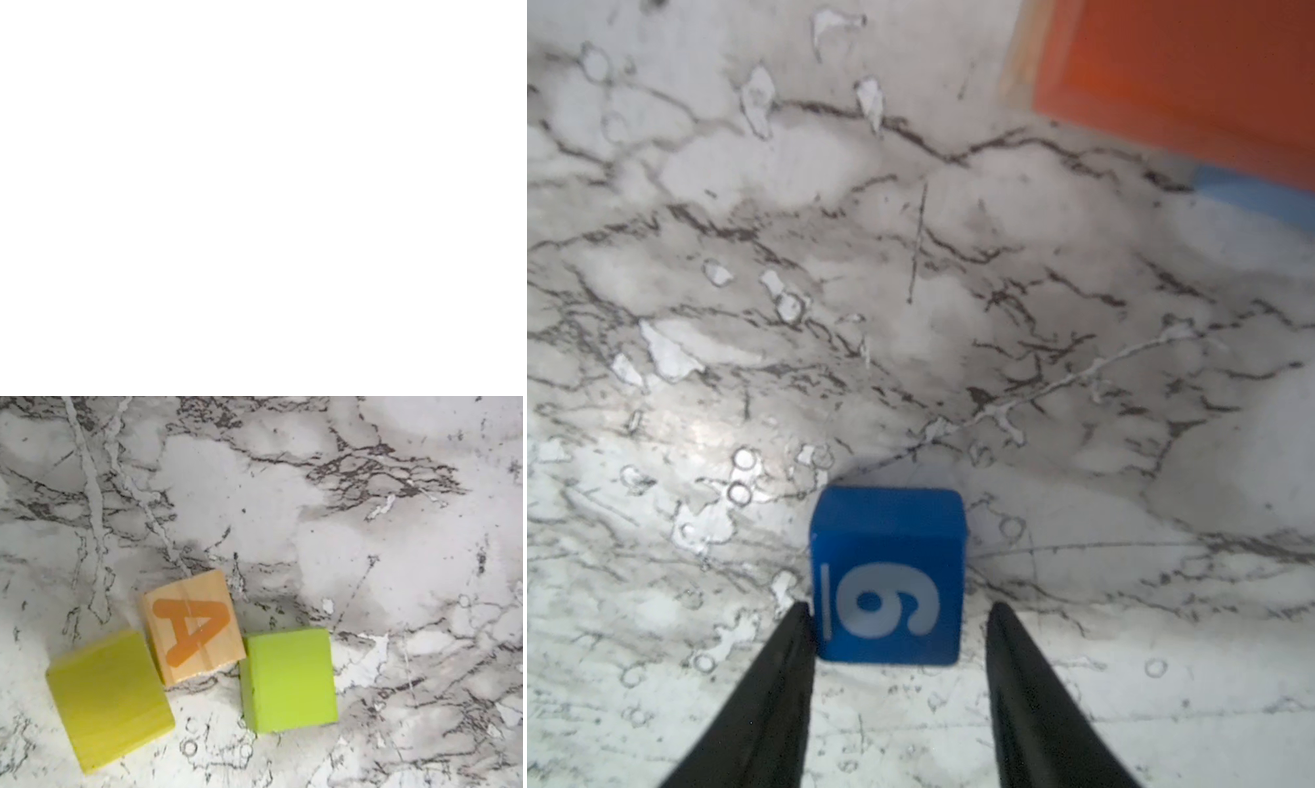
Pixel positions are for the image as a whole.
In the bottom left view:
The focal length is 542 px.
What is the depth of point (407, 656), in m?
0.21
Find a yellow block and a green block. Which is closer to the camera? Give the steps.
Yellow block: pixel (108, 700), depth: about 15.7 cm
Green block: pixel (288, 677), depth: about 18.4 cm
Compare the depths: 15.7 < 18.4
Closer: yellow block
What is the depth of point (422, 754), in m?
0.21
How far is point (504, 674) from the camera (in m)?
0.22
